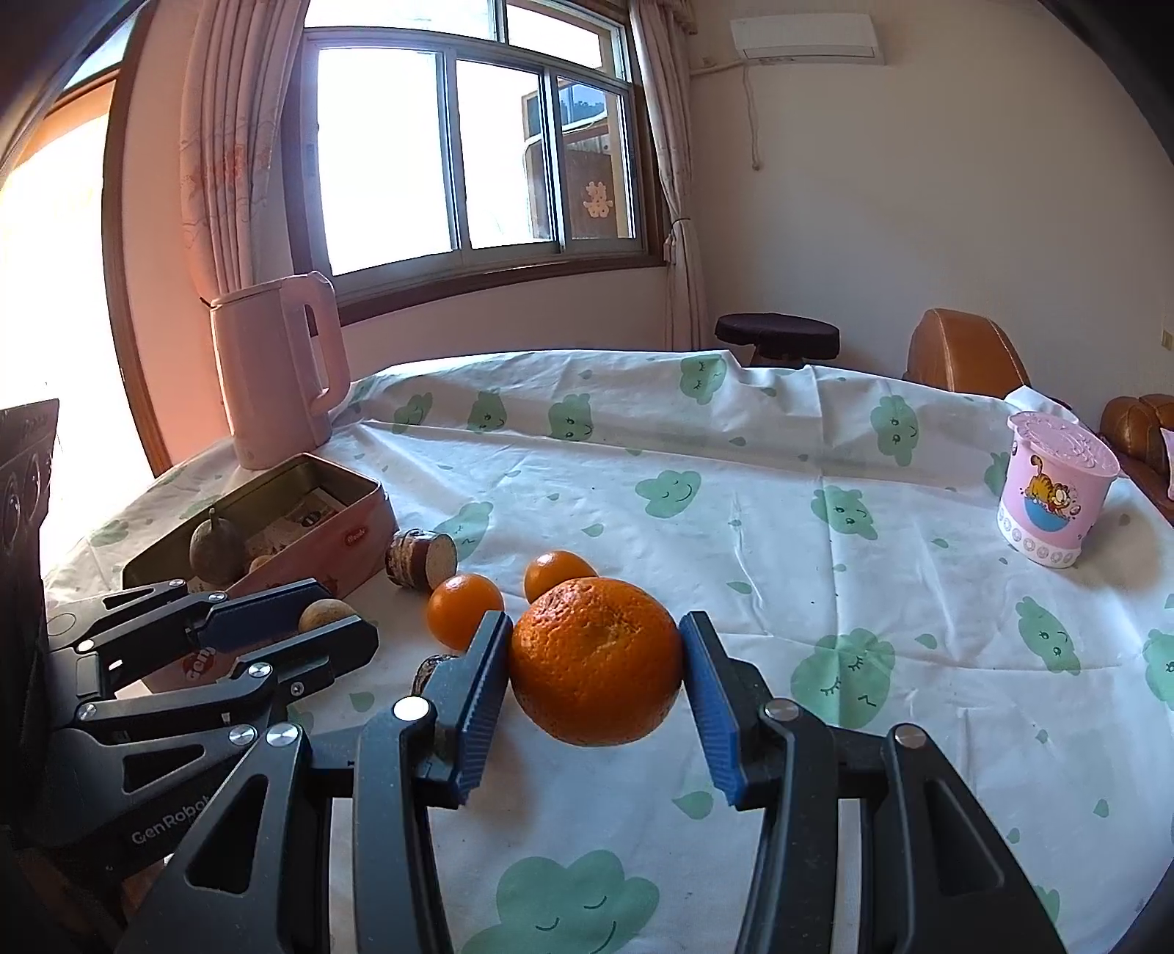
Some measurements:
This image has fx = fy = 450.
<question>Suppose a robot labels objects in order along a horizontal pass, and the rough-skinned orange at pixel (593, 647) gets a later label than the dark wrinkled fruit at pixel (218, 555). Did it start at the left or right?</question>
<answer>left</answer>
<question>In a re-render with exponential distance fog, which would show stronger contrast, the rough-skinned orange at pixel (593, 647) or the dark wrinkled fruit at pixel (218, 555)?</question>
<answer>the rough-skinned orange</answer>
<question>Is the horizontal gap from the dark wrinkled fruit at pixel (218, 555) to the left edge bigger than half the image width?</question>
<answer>no</answer>
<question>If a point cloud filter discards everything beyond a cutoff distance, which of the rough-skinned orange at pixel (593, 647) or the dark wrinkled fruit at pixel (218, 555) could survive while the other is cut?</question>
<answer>the rough-skinned orange</answer>
